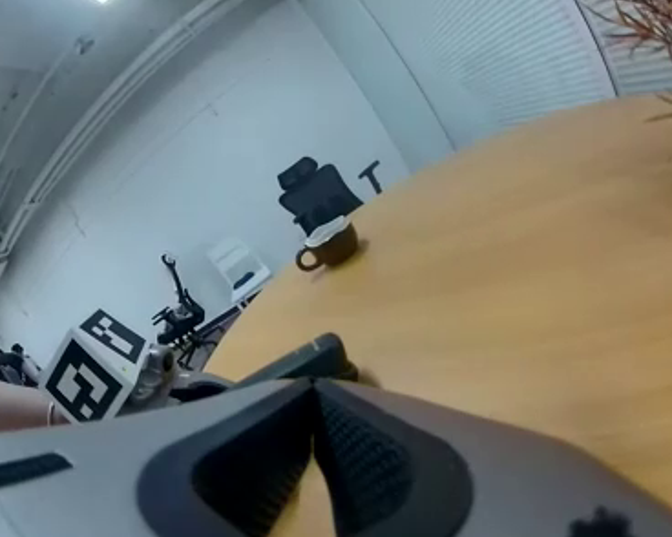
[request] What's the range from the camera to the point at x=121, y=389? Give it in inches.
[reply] It's 5.9 in away.
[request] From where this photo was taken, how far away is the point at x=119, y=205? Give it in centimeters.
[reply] Around 265.7 cm.
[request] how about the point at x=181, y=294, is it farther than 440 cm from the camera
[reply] No
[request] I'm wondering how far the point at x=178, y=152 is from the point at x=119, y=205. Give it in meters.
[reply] Close to 1.022 m.
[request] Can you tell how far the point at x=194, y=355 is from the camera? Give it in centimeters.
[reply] Around 272.7 cm.
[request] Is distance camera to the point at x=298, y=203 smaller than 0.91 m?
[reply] No
